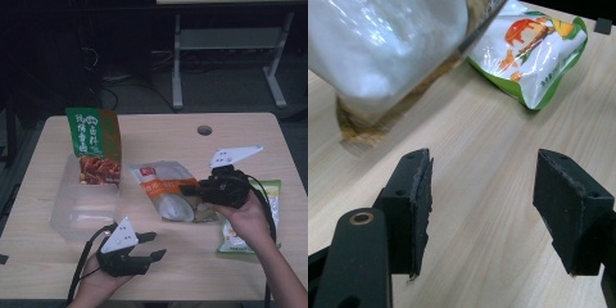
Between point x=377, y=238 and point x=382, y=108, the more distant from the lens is point x=382, y=108.
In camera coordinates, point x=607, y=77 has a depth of 0.30 metres.
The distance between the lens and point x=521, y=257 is 0.16 metres.
